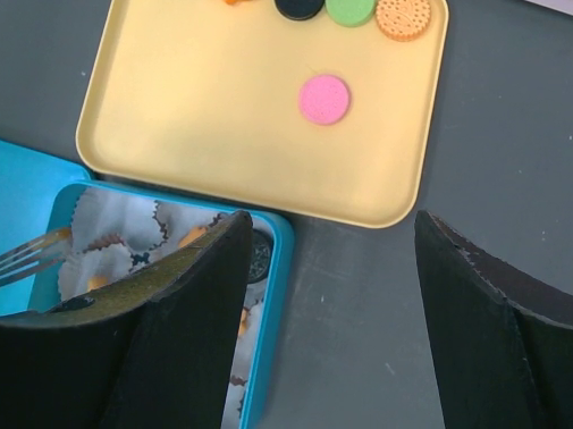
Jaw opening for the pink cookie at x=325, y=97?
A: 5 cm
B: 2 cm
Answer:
A
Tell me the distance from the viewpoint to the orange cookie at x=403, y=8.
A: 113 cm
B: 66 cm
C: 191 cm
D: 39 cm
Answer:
D
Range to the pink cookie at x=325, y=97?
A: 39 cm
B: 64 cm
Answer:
A
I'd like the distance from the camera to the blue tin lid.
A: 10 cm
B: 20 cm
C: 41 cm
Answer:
C
